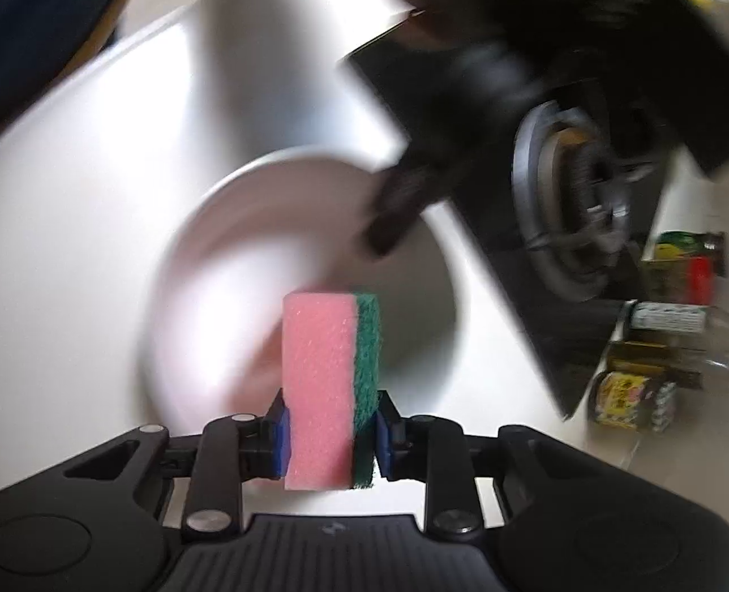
I want the one farther from the camera, the bowl located at (242, 249) or the sponge located at (322, 363).
Answer:
The bowl sits farther back.
How far do you reckon the sponge located at (322, 363) is from the bowl located at (242, 249)? No need to be exact.
Answer:
Best guess: 12 centimeters.
how about the burner located at (581, 187), is it farther than 60 centimeters from the camera
Write 1 for yes and 0 for no.
Answer:
0
Please report the distance between the lens and point (626, 176). No need to be exact.
Answer:
38 centimeters, roughly.
